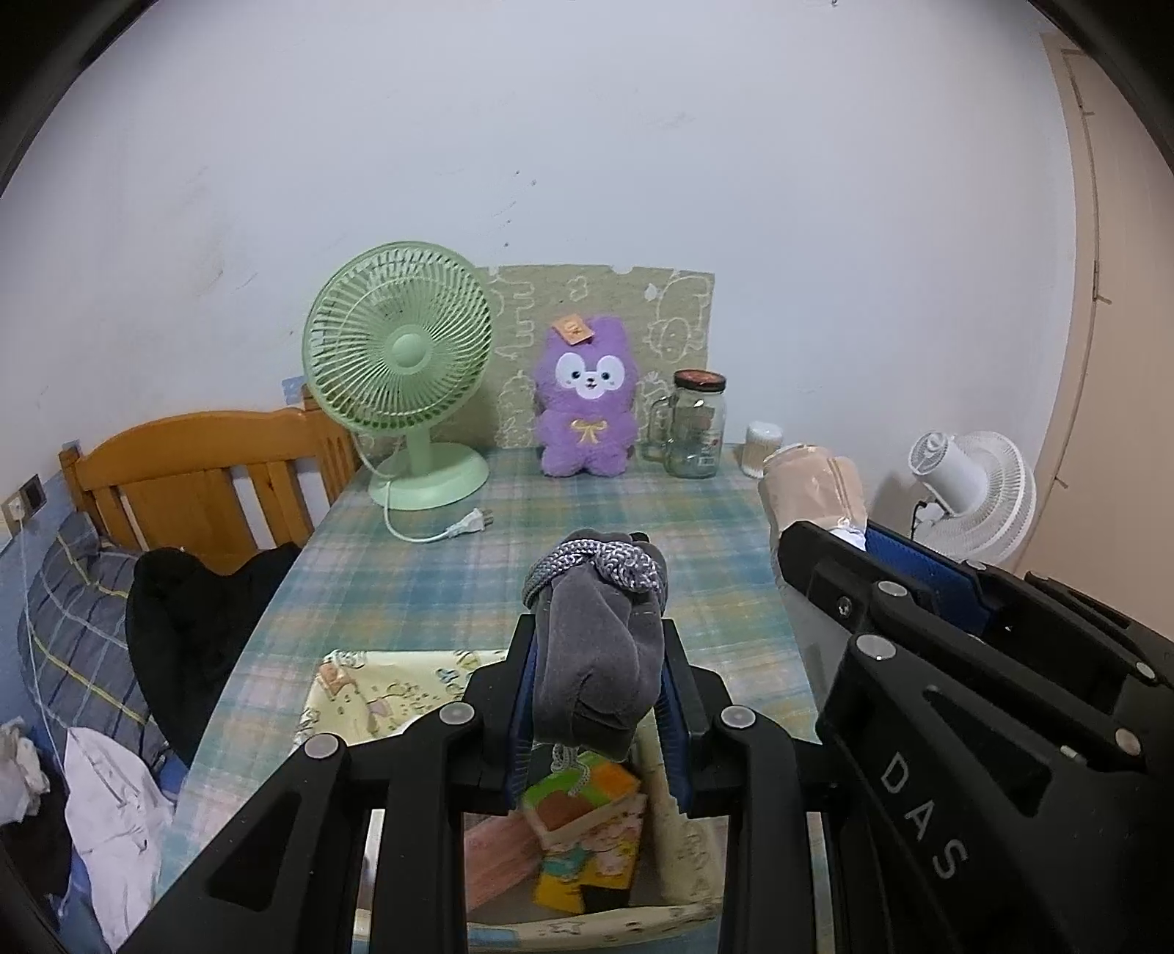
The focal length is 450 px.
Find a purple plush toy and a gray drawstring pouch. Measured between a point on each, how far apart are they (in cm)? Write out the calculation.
Purple plush toy: pixel (585, 401), depth ≈ 57.4 cm
Gray drawstring pouch: pixel (595, 646), depth ≈ 9.1 cm
Gap across the image ≈ 17.4 cm
Depth gap = 57.4 − 9.1 = 48.3 cm
Distance = √(gap across the image² + depth gap²) = √(17.4² + 48.3²) = 51.3 cm
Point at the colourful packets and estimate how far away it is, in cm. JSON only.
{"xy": [584, 834], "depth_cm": 18.6}
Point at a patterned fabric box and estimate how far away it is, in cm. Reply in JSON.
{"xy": [382, 687], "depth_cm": 23.2}
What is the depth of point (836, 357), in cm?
66.3
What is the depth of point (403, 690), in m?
0.234
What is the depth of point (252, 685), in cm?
29.2
